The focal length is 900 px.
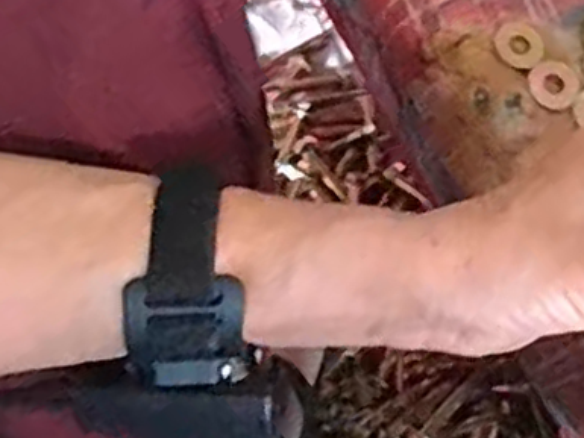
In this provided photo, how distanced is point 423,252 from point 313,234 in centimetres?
3.6

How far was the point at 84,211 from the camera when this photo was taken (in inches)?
11.85

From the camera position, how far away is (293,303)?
0.302m

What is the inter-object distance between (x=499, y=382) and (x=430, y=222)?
1.444ft

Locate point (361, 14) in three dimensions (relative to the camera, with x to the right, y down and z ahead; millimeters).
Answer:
(36, -105, 457)

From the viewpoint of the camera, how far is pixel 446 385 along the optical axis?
0.703m

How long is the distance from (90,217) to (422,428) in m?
0.455

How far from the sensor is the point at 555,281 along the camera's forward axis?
27.6 cm

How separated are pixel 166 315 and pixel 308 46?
61.4 cm

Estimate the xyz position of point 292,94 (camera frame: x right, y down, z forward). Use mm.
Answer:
(3, -118, 861)

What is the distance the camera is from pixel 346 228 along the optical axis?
0.295 m

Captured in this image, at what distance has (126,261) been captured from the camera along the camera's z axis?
0.297 metres

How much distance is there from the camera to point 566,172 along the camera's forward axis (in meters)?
0.292

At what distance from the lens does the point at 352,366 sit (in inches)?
27.93

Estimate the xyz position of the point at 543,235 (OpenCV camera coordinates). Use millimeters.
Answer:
(80, 6, 279)

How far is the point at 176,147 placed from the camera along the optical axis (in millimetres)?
357

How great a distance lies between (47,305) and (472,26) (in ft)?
0.730
